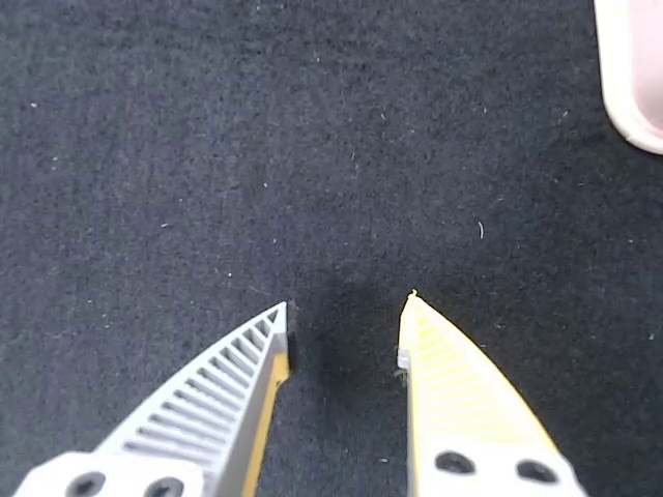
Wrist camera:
[INFO] the basket seen at (634, 71) depth (from camera) (cm): 14.2
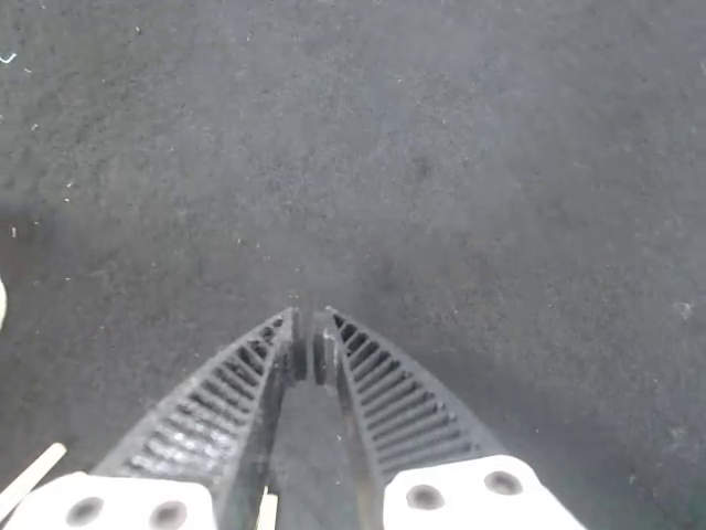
[INFO] the black bench seen at (464, 145) depth (from camera) (cm): 17.3
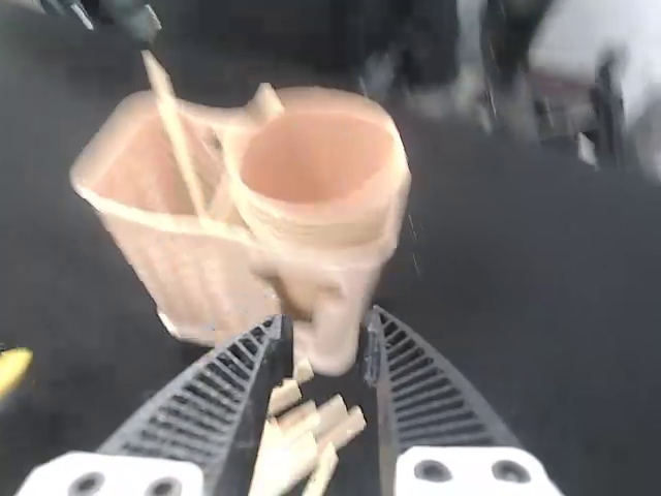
[INFO] the spot at (102, 302) depth (from camera) (cm): 33.7
